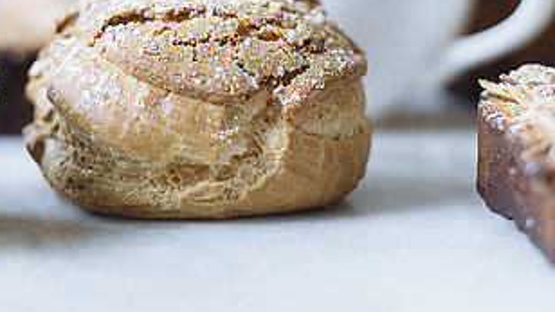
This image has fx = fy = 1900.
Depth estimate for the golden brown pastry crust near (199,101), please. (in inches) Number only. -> 16
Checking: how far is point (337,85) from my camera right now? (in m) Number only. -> 0.42
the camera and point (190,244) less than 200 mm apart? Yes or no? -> No.
